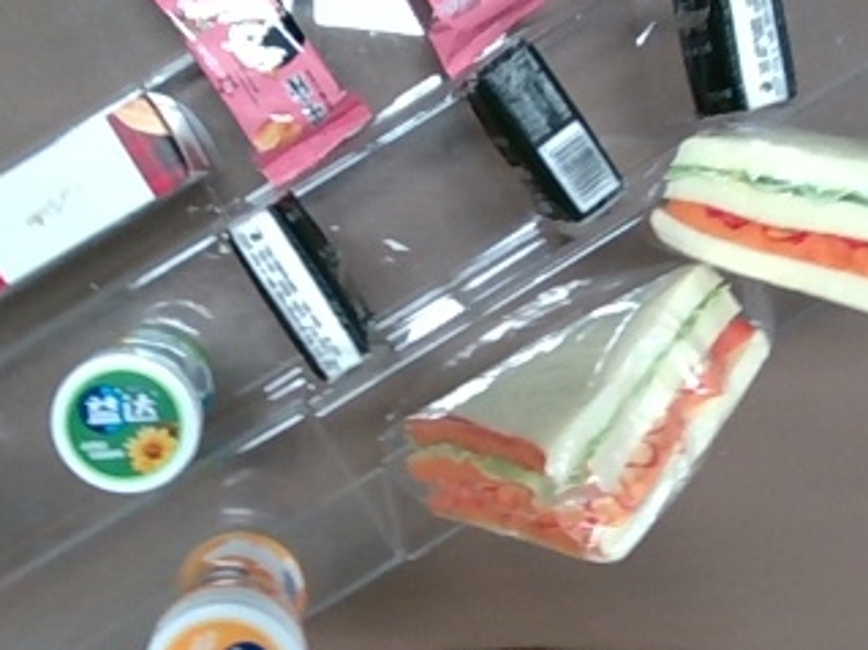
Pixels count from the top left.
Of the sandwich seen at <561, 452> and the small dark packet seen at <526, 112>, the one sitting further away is the small dark packet.
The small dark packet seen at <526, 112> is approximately 3.4 cm in width.
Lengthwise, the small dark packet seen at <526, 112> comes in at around 7.2 cm.
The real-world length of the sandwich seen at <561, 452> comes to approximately 14.7 cm.
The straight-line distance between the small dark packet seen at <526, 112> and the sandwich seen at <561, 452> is 15.9 cm.
